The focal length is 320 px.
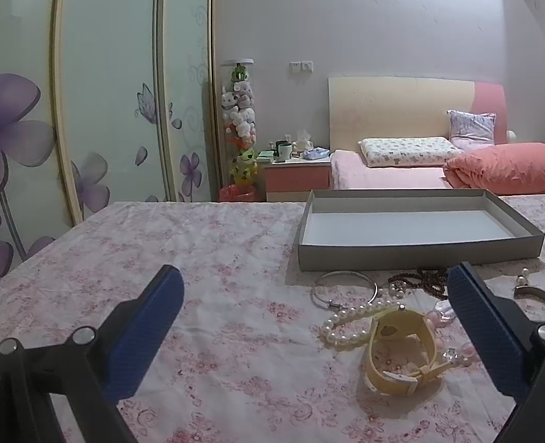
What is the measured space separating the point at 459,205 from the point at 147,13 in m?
1.621

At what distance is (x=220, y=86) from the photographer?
7.499 feet

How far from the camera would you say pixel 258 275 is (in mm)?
378

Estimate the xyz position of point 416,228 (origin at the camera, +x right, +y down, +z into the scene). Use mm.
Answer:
(218, 14, 452)

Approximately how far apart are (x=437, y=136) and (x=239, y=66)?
5.240ft

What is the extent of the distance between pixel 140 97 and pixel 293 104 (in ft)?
4.156

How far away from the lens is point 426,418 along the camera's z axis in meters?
0.174

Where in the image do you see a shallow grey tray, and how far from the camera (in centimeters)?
[417, 251], 34.1 centimeters

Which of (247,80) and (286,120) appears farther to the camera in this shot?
(286,120)

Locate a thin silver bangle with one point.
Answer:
(345, 287)

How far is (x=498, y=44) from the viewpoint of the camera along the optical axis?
6.016ft

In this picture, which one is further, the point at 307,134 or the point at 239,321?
the point at 307,134

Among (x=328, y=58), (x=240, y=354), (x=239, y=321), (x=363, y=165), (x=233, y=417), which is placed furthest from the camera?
(x=328, y=58)

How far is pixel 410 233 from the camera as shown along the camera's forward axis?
0.439 metres

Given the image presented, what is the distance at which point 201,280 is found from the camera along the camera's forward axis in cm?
37.6

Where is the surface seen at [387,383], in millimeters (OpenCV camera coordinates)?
(77, 119, 197)

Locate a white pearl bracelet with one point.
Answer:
[347,316]

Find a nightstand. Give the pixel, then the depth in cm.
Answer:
(298, 179), 213.9 cm

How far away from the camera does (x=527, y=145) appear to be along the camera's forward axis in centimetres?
122.3

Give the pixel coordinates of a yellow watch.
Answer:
[399,355]

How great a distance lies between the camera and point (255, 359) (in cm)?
25.5

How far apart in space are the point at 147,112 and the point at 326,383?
5.101 ft
